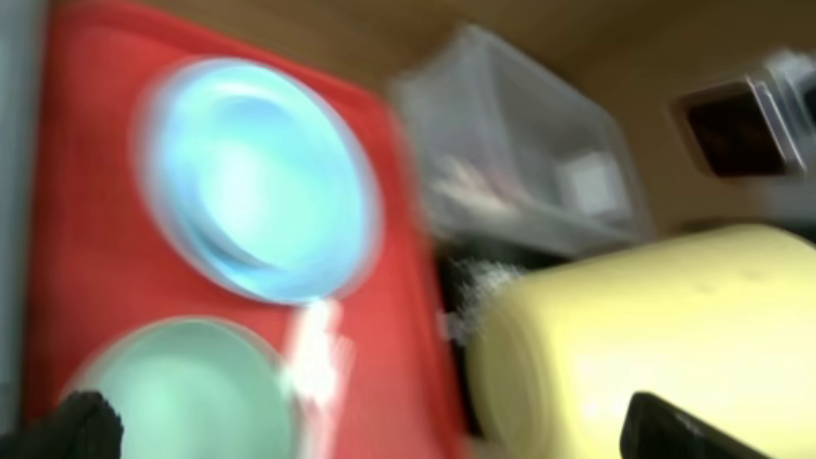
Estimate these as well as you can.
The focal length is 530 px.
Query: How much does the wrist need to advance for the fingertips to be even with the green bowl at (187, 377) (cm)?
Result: 16.4 cm
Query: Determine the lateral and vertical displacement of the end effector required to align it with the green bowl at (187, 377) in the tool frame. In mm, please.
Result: 105 mm left, 136 mm down
